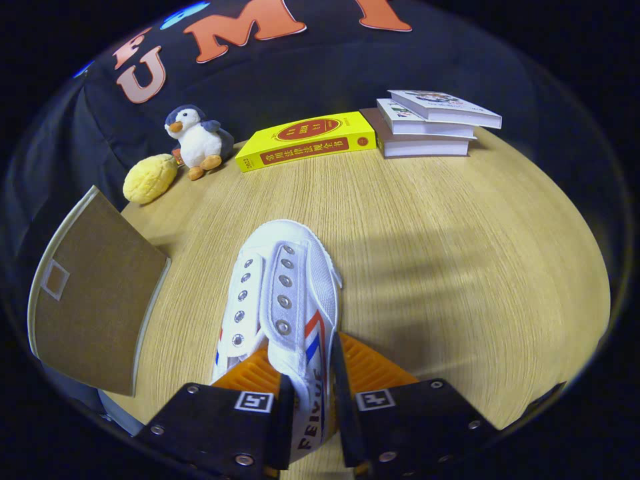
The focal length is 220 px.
(1) How far back is the penguin toy at (197,141) relative to the white canvas shoe at (283,293), as seen by the camera?
Solution: 27.3 centimetres
(2) How far back is the yellow book at (307,140) relative to the spot at pixel (407,307), as seen by the camera?
Solution: 19.0 centimetres
(3) How far back is the spot at pixel (227,226) relative to the wooden table at (444,253), as seen by the camera?
Solution: 10.0 centimetres
(4) How far back is the spot at pixel (273,133) relative to the spot at pixel (481,297), as seen by the camera?
Solution: 28.9 centimetres
(5) How far back is the spot at pixel (325,241) relative to the spot at pixel (191,385), as seen by the camera?
Solution: 17.3 centimetres
(6) Where along the depth axis is the spot at pixel (402,341), counting from the camera?
Solution: 14.3 centimetres
(7) What is the Euclidean distance between the white canvas shoe at (283,293) and the wooden table at (444,253)?
Solution: 15.8 centimetres
